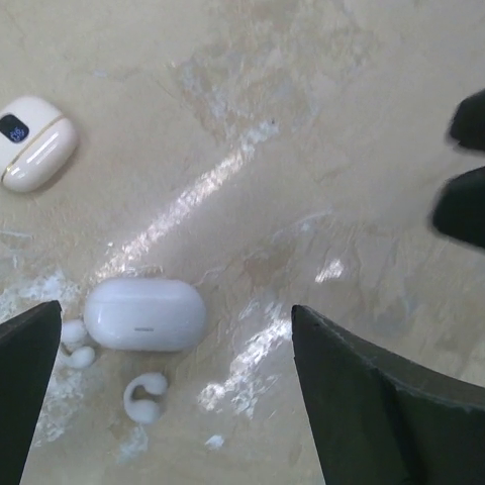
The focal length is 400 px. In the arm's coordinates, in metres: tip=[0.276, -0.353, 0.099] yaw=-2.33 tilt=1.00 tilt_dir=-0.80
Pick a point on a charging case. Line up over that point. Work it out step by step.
Charging case: at (132, 313)
Going straight down, the gripper lands at: (170, 309)
Offset right in the picture ≈ -0.021 m
Offset up in the picture ≈ -0.002 m
Picture right, in the arm's axes = (cos(yaw), sin(yaw)) = (cos(-2.33), sin(-2.33)) = (-0.688, -0.725)
Picture up, in the arm's axes = (-sin(yaw), cos(yaw)) = (0.725, -0.688)
Move = offset right × picture right + offset up × picture up = -0.021 × (-0.688, -0.725) + (-0.002) × (0.725, -0.688) = (0.013, 0.017) m
Goal = tip + move = (0.276, -0.353) + (0.013, 0.017) = (0.289, -0.336) m
Length of the move = √(0.013² + 0.017²) = 0.021 m
Lined up before moving (within 0.02 m)? 0.021 ≥ 0.02, so no
